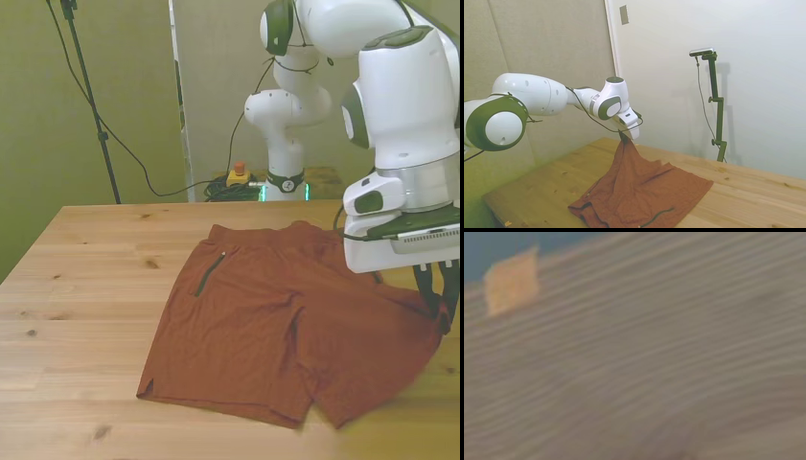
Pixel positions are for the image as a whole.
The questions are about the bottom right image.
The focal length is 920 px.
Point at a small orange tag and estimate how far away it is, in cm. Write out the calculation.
Pixel: (511, 280)
Edge pixels: (485, 295), (537, 273)
Size in the image = √((537 - 485)² + (295 - 273)²) = 56 px
Actual size ≈ 2.1 cm
Distance from the camera = focal length × actual size / size in the image = 920 × 2.1 / 56 = 34.5 cm
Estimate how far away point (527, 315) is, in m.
0.328
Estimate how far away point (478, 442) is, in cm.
32.1
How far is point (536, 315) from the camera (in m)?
0.327
